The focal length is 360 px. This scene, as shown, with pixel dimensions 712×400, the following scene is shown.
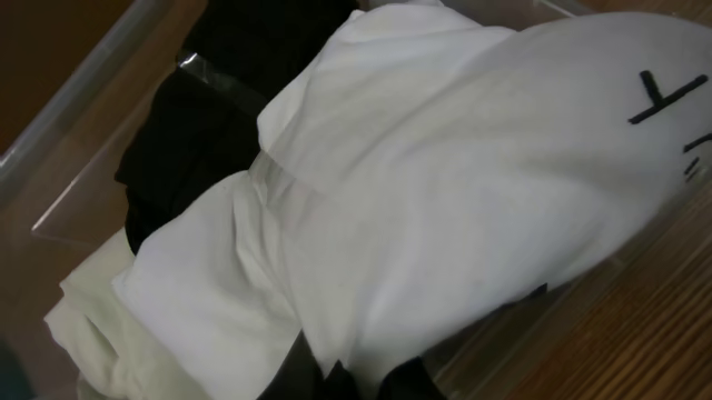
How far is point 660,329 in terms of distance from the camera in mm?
223

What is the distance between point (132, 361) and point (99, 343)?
0.030 metres

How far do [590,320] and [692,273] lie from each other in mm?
67

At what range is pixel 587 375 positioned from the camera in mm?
228

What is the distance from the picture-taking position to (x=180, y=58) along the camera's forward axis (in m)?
0.219

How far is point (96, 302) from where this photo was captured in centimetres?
24.4

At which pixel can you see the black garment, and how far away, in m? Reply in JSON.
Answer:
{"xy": [211, 132], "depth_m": 0.209}

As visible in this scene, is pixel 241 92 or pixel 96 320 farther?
pixel 96 320

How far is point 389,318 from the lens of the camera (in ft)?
0.274

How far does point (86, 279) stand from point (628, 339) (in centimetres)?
36.2

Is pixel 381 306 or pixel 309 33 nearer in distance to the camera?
pixel 381 306

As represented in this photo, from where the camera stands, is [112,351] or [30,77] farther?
[30,77]

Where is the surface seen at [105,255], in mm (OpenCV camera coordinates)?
(-178, 38, 253)

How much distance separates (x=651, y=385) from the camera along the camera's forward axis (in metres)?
0.219

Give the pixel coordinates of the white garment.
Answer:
[446, 190]

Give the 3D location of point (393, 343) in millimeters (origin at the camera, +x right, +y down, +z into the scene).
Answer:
(7, 30, 75)

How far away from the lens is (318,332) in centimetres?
7.9

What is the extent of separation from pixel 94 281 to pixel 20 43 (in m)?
0.244

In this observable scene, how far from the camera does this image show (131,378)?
235 mm
